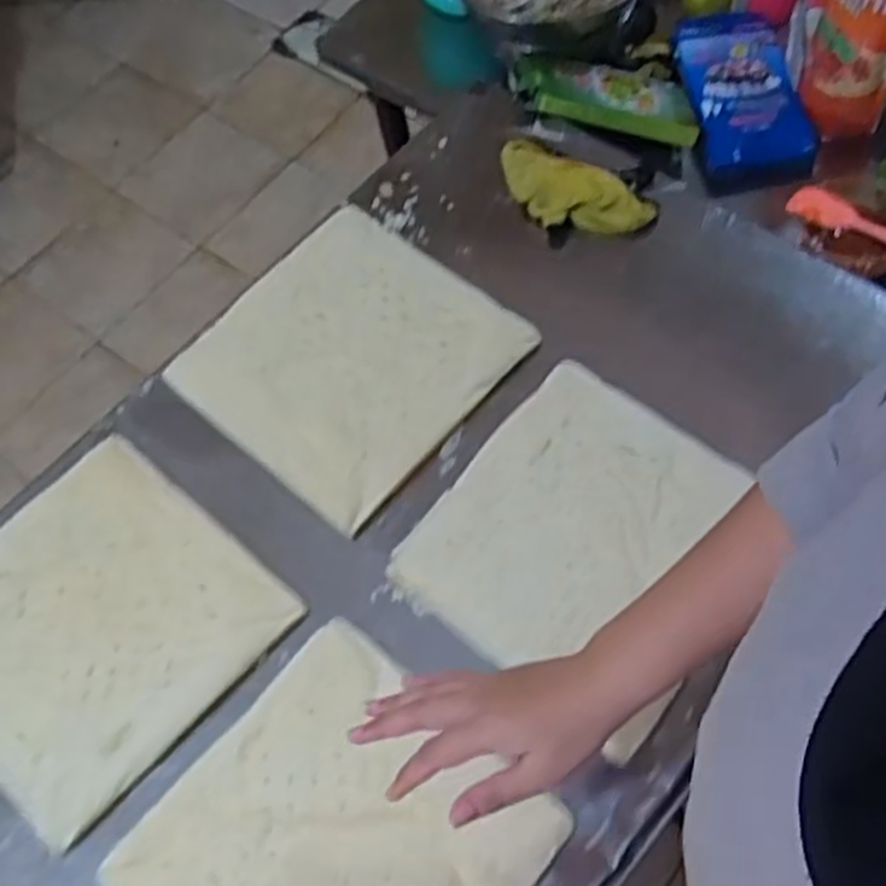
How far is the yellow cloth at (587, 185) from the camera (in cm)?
87.1
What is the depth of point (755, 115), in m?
0.982
